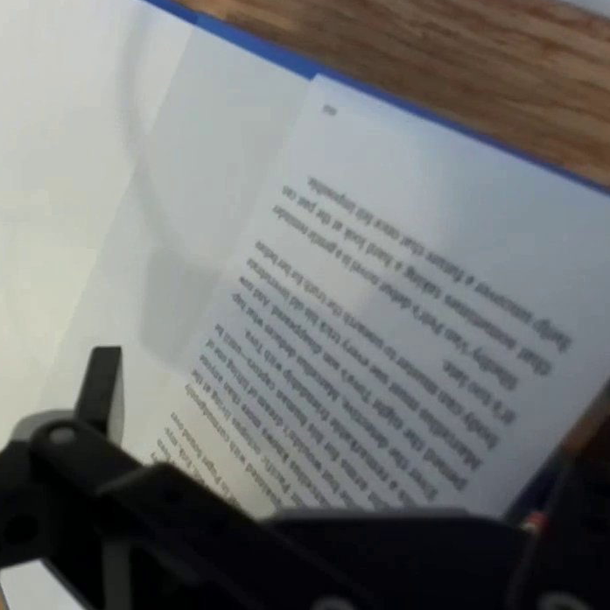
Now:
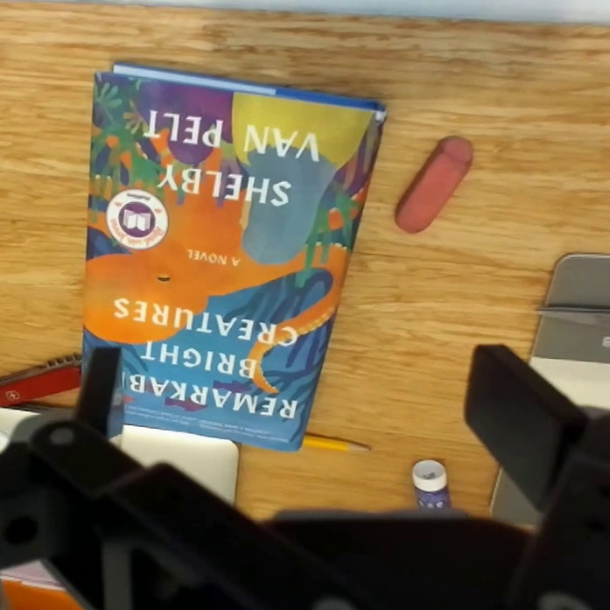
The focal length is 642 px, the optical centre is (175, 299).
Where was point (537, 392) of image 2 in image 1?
on the gripper
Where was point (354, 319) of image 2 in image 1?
hidden
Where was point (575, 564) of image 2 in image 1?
on the gripper
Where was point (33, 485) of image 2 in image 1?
on the gripper
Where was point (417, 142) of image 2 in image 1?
hidden
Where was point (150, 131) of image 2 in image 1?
out of view
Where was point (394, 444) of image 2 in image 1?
hidden
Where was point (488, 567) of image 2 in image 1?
on the gripper
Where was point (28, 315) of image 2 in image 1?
out of view
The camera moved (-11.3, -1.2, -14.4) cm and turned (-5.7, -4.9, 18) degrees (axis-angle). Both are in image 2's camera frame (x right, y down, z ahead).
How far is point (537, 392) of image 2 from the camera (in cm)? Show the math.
In image 1: it moves with the camera, so can't triangulate
Depth: about 13.0 cm
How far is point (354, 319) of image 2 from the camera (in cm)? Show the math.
In image 1: hidden, so can't triangulate
Depth: about 43.1 cm
